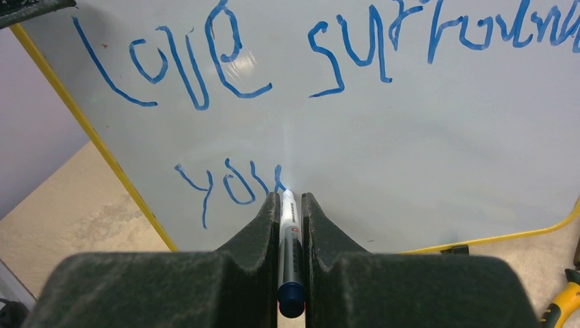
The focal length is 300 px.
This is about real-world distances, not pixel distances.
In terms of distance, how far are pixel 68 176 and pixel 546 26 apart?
1.909ft

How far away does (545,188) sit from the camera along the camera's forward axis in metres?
0.226

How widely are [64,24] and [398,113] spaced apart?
0.194 meters

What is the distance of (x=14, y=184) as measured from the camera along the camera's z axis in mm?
467

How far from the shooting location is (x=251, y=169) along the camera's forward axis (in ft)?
0.690

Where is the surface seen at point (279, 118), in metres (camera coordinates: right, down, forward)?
(-0.010, -0.032, 0.189)

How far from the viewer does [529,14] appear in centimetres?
15.6

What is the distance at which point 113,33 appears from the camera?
0.158 meters

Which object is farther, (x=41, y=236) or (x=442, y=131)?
(x=41, y=236)

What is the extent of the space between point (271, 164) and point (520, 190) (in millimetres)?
192

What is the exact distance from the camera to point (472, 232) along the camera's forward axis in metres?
0.252

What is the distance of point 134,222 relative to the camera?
1.248 ft

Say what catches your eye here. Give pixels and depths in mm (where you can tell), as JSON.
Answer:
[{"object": "whiteboard", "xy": [438, 157], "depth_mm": 207}, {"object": "marker", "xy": [287, 233]}]

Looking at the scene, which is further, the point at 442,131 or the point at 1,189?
the point at 1,189

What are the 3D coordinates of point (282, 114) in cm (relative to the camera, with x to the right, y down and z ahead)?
(-0.8, -3.4, 18.7)

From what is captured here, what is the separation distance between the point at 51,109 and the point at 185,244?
1.334 ft

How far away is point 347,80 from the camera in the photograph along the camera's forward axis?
17.5 cm

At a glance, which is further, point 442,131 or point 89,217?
point 89,217
